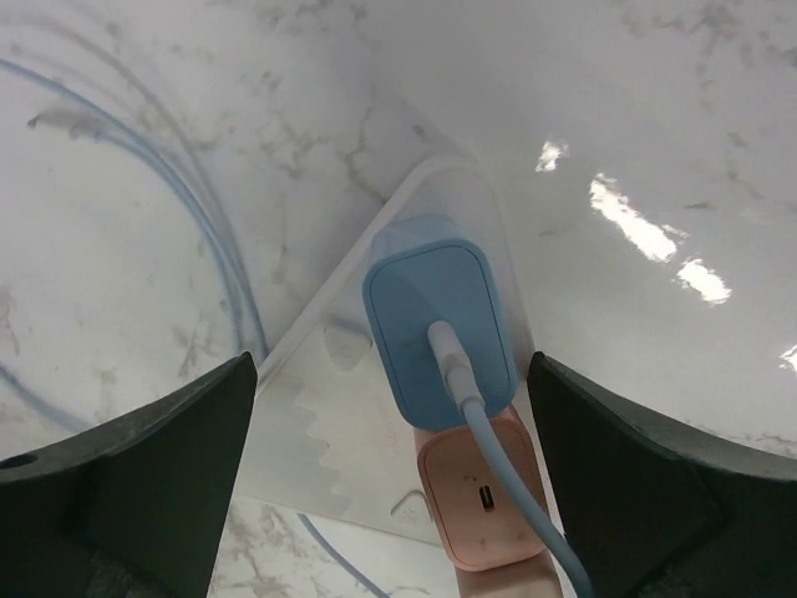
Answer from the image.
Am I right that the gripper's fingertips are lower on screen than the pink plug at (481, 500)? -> no
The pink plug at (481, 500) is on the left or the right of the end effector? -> right
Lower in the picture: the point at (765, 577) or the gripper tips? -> the point at (765, 577)
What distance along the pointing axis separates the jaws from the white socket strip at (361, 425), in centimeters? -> 1.3
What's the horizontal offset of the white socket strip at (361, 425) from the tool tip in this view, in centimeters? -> 1.3 left
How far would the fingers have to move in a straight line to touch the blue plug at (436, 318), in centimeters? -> 2.9
